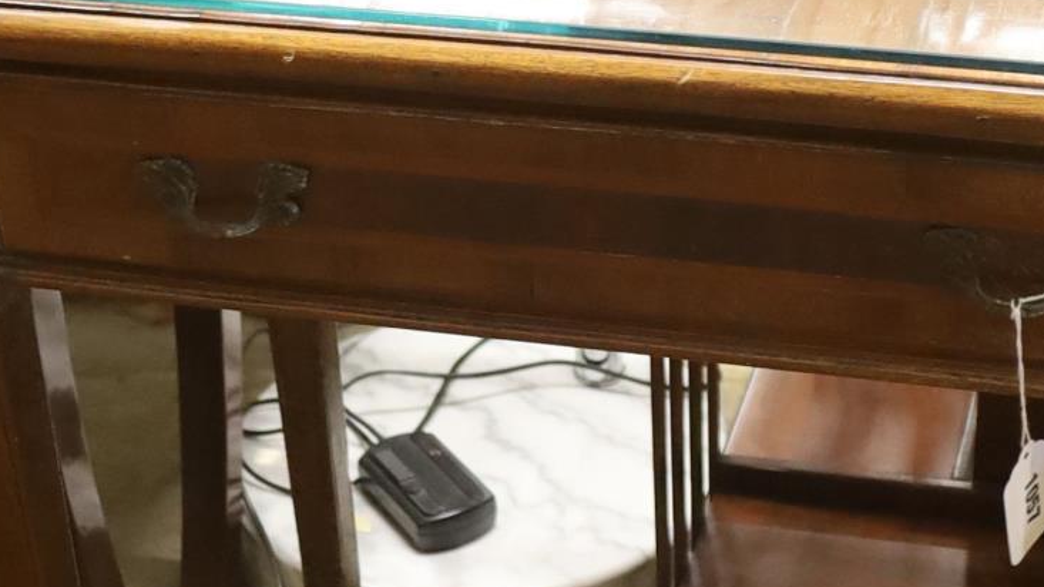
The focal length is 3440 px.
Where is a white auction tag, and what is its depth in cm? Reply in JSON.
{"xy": [1031, 458], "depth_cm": 139.5}
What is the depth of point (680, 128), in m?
1.332
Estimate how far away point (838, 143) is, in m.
1.323
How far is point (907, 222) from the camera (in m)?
1.336
